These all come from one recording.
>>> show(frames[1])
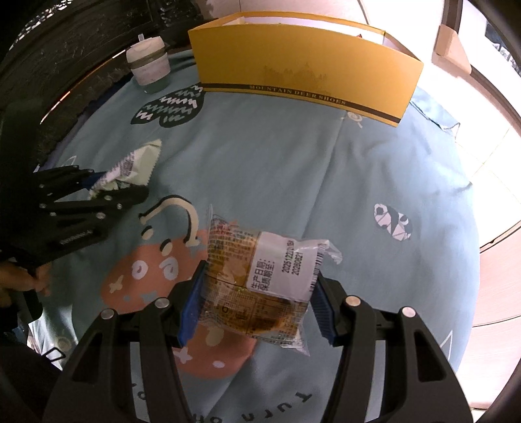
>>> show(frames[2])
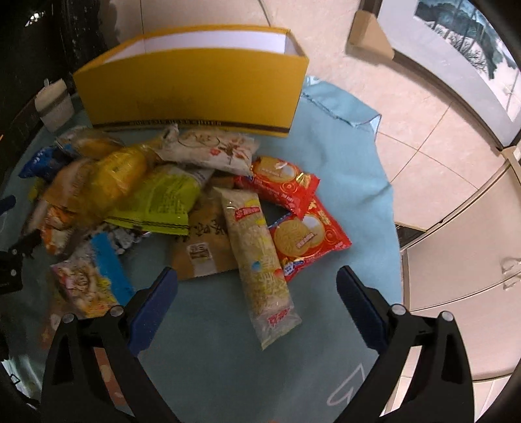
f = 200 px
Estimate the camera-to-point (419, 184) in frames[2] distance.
About 21.7 in.

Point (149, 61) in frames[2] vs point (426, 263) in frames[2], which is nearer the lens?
Point (149, 61) in frames[2].

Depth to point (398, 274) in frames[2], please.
About 6.7 in.

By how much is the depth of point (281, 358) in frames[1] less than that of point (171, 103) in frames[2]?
3.6 in.

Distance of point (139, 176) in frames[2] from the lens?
About 6.3 in.

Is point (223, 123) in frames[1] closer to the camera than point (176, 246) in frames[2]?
No.

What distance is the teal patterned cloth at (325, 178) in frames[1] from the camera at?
About 7.5 in.

